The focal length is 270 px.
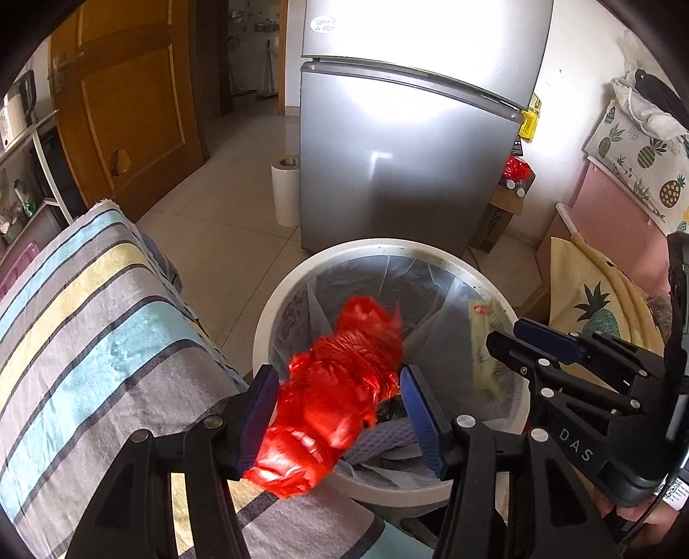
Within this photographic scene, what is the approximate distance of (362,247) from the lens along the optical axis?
0.261m

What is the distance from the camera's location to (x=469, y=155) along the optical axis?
1.478ft

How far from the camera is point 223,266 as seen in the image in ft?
2.766

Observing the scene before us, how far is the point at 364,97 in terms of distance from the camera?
0.421m

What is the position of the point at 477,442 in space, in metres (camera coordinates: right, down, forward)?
(0.039, 0.041, 0.061)

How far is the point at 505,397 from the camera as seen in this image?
20.0 centimetres

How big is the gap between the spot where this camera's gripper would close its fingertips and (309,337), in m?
0.168

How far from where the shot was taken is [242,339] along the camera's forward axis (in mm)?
696

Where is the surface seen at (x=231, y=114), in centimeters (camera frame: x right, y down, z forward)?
(-113.5, -192.4, 205.3)

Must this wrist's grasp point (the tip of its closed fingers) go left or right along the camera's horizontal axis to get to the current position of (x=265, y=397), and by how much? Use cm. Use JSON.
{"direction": "left", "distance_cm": 2.8}

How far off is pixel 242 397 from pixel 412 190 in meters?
0.599

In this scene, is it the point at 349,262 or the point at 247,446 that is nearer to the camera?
the point at 247,446

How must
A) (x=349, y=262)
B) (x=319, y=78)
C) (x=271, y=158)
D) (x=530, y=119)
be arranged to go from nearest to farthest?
(x=349, y=262), (x=319, y=78), (x=530, y=119), (x=271, y=158)

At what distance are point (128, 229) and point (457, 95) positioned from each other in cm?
58.3

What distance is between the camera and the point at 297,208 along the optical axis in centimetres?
91.8

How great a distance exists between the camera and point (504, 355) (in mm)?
137

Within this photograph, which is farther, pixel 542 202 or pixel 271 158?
pixel 271 158

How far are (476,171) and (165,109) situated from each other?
1383 millimetres

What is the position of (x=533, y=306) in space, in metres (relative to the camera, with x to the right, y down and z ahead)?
(0.500, 0.014, 0.560)

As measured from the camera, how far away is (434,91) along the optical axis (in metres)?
0.367

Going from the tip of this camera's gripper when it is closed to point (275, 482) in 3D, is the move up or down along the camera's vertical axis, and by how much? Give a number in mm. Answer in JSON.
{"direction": "down", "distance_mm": 39}

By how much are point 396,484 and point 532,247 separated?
53.68 inches

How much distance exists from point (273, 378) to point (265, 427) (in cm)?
2.2

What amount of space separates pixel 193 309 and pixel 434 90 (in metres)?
0.857

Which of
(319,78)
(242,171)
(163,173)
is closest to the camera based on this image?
(319,78)

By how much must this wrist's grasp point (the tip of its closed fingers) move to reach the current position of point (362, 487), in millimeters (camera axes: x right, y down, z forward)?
(14, 83, 6)
